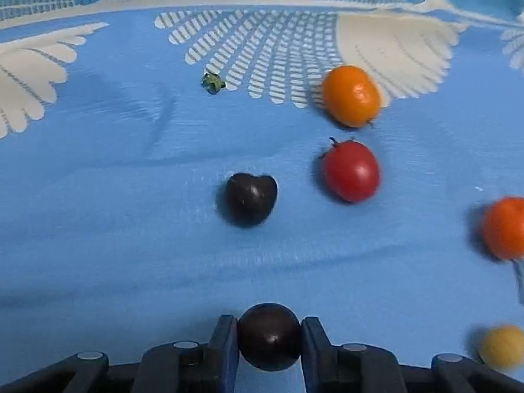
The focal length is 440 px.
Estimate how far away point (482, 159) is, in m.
0.275
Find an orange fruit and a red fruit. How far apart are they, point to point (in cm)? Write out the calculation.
Orange fruit: pixel (350, 96), depth ≈ 25.4 cm
Red fruit: pixel (350, 168), depth ≈ 22.9 cm
Difference across the image ≈ 4.7 cm
Depth difference = 25.4 − 22.9 = 2.5 cm
Straight-line distance = √(difference across the image² + depth difference²) = √(4.7² + 2.5²) = 5.3 cm
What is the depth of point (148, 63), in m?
0.266
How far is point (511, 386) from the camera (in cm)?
7.7
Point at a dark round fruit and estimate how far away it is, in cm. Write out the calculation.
Pixel: (268, 327)
Edges: (269, 303), (269, 370)
Span in pixels = 370 − 303 = 67 px
Physical span ≈ 2.2 cm
Depth = focal length × physical span ÷ span in pixels = 440 × 2.2 ÷ 67 = 14.4 cm
